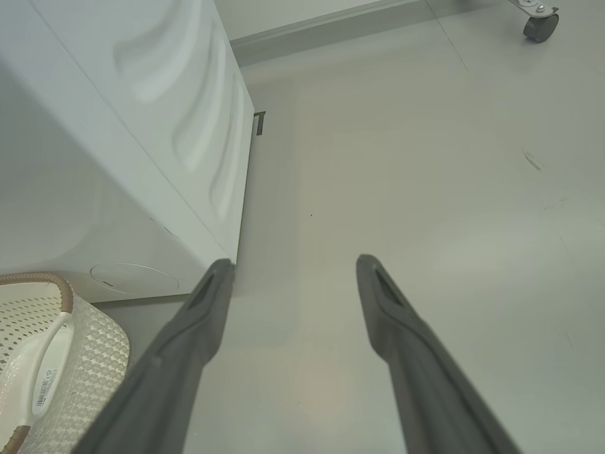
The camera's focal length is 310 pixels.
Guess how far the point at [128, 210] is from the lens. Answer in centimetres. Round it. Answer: 28
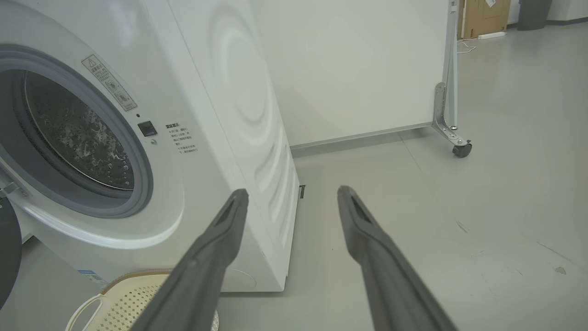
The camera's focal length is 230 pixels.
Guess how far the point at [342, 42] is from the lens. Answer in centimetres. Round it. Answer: 73
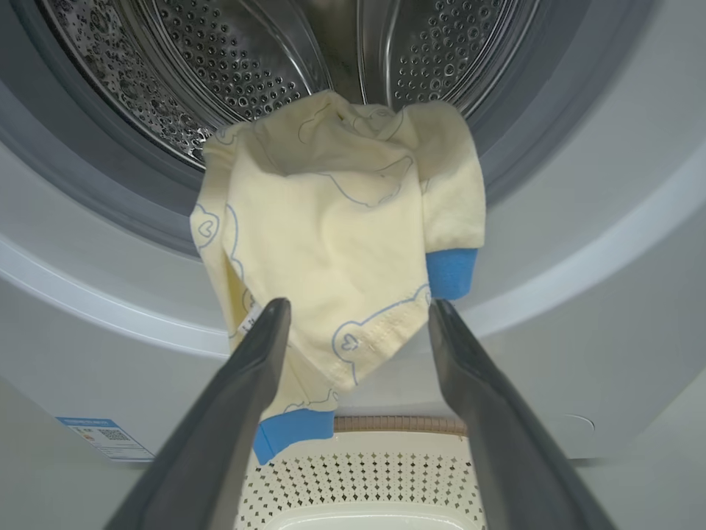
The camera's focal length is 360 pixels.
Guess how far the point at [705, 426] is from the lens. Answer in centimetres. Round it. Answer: 41
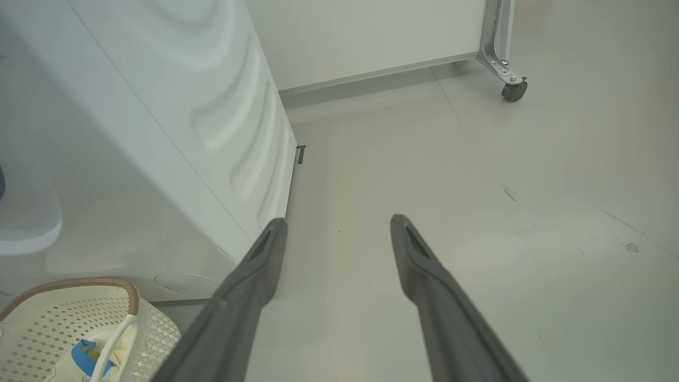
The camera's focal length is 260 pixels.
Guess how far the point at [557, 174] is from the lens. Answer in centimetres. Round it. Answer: 51
